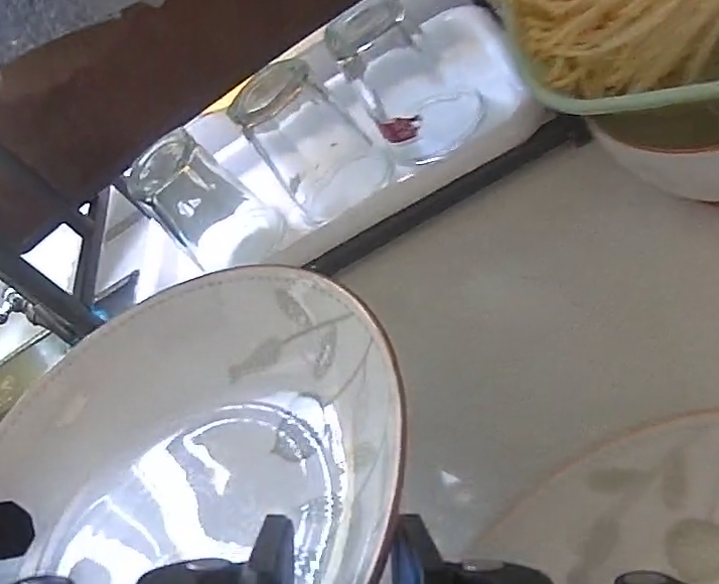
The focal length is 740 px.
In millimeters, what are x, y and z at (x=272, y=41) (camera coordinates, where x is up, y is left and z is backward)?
(140, 47, -396)

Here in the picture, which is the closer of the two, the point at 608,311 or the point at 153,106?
the point at 608,311

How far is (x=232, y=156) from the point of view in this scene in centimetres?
43.6

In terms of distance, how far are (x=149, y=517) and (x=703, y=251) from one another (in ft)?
0.80

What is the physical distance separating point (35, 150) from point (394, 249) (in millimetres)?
224

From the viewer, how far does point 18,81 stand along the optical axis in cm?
37.8

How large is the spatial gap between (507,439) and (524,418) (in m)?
0.01

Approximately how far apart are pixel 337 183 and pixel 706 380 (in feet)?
0.81

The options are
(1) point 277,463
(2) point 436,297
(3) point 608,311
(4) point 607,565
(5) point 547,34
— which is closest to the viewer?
(1) point 277,463

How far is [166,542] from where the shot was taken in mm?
184

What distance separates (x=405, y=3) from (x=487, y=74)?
0.202 ft

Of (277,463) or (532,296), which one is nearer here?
(277,463)

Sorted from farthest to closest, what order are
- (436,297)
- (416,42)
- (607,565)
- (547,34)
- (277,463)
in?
1. (416,42)
2. (436,297)
3. (547,34)
4. (607,565)
5. (277,463)

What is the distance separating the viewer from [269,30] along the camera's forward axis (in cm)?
39.1

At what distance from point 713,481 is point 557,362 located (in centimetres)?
10.4

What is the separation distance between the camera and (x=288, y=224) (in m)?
0.45

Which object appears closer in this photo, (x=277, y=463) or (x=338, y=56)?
(x=277, y=463)

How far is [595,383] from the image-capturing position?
0.949 feet

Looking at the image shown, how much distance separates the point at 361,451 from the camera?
15.3 cm

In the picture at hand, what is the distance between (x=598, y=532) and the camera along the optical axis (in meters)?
0.23

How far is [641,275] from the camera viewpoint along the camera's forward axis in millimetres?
306

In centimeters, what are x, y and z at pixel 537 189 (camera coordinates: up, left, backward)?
(5.3, -9.1, -37.1)

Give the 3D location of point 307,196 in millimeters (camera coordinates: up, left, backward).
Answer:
(58, 31, -447)
